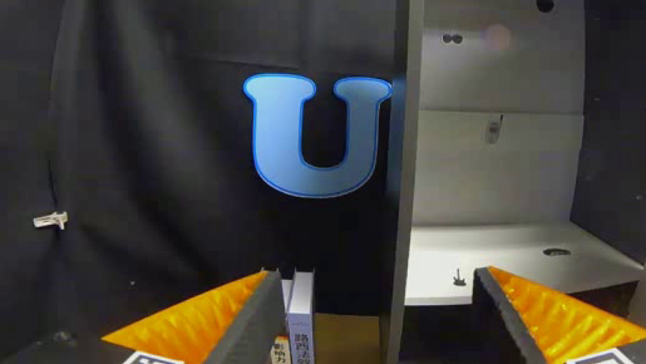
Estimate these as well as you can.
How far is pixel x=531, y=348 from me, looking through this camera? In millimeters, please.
94 millimeters
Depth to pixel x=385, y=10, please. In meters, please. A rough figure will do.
0.77 meters
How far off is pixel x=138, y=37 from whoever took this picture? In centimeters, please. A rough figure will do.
79 centimeters
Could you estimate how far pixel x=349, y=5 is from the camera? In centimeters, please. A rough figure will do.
77 centimeters
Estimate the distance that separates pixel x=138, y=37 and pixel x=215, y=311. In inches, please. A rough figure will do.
34 inches
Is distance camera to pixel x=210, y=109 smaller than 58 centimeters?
no
